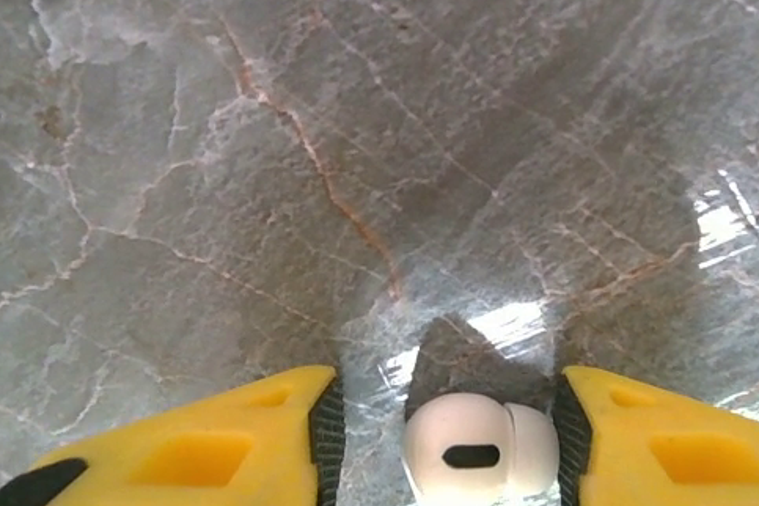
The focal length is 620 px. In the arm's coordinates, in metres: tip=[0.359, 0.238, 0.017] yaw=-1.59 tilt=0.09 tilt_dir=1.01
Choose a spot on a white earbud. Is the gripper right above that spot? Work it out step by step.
White earbud: at (480, 451)
Spot straight below the gripper: (448, 394)
Error right in the picture: about 0.005 m
Error up in the picture: about 0.002 m
Picture right, in the arm's axes = (cos(yaw), sin(yaw)) = (cos(-1.59), sin(-1.59)) = (-0.019, -1.000)
Picture up, in the arm's axes = (-sin(yaw), cos(yaw)) = (1.000, -0.019)
Move = error right * picture right + error up * picture up = 0.005 * (-0.019, -1.000) + 0.002 * (1.000, -0.019) = (0.002, -0.005) m
Target = tip + move = (0.359, 0.238) + (0.002, -0.005) = (0.361, 0.233) m
Distance to move = sqrt(0.002^2 + (-0.005)^2) = 0.005 m
Lined up (within 0.02 m)? 0.005 < 0.02, so yes
